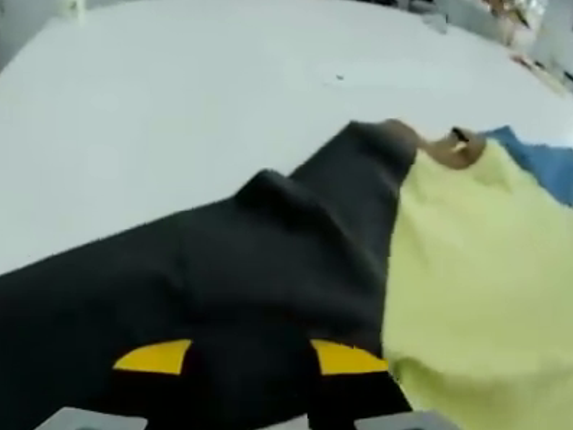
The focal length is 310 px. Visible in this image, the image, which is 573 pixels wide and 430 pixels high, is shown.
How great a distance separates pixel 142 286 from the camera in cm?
13.3

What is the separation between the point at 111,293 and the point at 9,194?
5.07 inches

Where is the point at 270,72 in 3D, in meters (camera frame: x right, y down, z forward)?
(-0.012, -0.134, 0.269)

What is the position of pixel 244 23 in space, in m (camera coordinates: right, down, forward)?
(-0.049, -0.257, 0.355)

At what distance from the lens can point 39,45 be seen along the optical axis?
327 millimetres

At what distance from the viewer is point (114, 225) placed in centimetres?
15.3

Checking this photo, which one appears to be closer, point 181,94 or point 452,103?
point 181,94

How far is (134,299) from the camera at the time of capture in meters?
0.13

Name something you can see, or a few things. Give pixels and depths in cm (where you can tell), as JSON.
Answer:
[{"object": "dark grey sleeve", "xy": [136, 313], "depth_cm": 12.6}, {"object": "body panel", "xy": [498, 313]}, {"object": "tan collar", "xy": [456, 149]}]

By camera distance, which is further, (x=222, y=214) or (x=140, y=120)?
(x=140, y=120)

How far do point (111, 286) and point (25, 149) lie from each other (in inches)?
6.53

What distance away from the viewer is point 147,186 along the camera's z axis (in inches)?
6.77

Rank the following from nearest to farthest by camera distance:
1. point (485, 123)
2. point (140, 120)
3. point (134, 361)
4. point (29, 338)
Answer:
point (134, 361)
point (29, 338)
point (140, 120)
point (485, 123)

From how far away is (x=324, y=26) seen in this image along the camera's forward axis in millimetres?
374

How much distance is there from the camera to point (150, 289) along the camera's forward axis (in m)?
0.13

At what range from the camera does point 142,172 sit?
17.9 centimetres

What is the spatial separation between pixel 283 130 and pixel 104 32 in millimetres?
355

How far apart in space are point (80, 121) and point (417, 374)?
0.961 ft
